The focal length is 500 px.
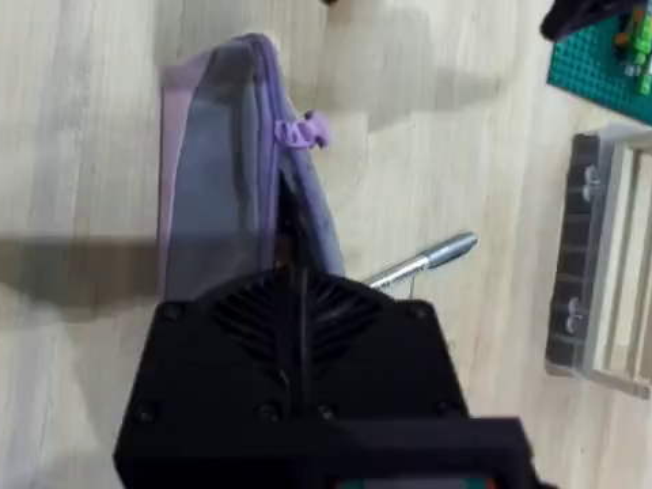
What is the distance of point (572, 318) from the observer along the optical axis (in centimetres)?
40.2

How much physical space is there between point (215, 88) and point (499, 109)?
238mm

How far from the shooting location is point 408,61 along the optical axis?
0.35 m

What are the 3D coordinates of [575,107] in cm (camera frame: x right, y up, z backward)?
(20.4, 11.3, -42.2)

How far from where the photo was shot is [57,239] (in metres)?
0.27

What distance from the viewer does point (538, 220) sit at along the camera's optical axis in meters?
0.41

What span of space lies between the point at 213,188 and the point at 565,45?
0.33 m

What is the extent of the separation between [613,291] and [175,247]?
31.8 centimetres

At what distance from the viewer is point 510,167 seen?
0.40 metres

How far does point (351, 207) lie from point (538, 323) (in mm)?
196

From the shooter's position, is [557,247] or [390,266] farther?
[557,247]

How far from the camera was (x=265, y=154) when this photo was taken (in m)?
0.21

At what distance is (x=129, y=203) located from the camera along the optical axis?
0.28m

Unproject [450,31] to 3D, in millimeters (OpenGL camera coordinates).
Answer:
(90, 155, -365)

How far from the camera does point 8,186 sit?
254 mm

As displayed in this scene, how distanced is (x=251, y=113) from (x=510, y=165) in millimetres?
250

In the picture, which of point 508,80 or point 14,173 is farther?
point 508,80

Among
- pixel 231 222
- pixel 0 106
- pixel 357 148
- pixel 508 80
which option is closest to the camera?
pixel 231 222

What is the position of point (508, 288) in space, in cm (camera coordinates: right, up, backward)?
(14.3, -3.5, -40.3)

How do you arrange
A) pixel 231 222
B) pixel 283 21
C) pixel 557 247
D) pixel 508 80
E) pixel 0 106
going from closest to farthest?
pixel 231 222
pixel 0 106
pixel 283 21
pixel 508 80
pixel 557 247

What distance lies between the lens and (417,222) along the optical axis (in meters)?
0.36

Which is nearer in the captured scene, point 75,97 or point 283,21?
point 75,97

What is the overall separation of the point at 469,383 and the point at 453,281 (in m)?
0.08
